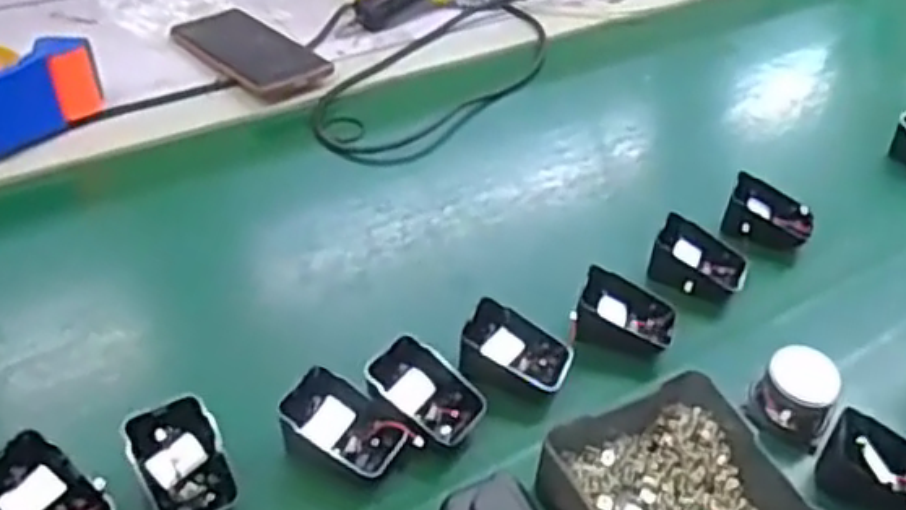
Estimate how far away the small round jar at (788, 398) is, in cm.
59.7
